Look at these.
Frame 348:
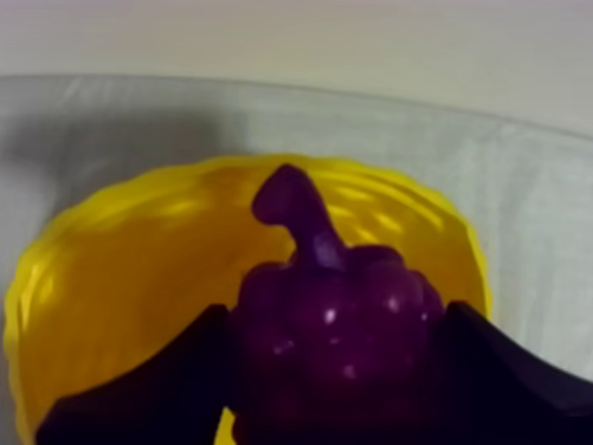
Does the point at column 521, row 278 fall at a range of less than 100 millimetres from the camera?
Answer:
No
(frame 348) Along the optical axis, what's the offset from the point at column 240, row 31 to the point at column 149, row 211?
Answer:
-97 millimetres
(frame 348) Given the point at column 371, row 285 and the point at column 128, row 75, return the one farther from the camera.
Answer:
The point at column 128, row 75
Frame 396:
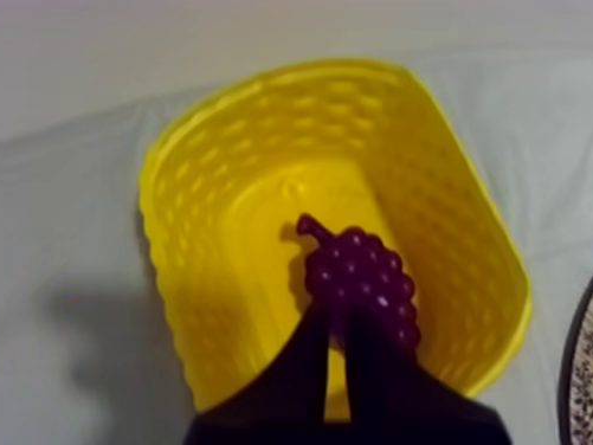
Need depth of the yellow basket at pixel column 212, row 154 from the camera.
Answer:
317 millimetres
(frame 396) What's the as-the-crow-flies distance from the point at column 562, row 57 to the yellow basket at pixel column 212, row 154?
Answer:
376 millimetres
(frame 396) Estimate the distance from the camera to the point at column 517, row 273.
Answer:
226 millimetres
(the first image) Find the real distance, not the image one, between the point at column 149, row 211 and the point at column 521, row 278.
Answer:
241 millimetres
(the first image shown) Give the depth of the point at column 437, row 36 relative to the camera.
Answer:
272 millimetres
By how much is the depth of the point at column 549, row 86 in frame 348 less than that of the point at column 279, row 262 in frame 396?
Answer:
69 millimetres
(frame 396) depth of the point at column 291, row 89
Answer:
297 millimetres
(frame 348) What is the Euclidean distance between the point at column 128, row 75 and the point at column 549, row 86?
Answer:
302 millimetres
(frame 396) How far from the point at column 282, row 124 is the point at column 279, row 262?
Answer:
106 millimetres
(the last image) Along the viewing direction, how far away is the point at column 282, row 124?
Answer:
329 millimetres
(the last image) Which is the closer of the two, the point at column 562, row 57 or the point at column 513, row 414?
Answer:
The point at column 513, row 414
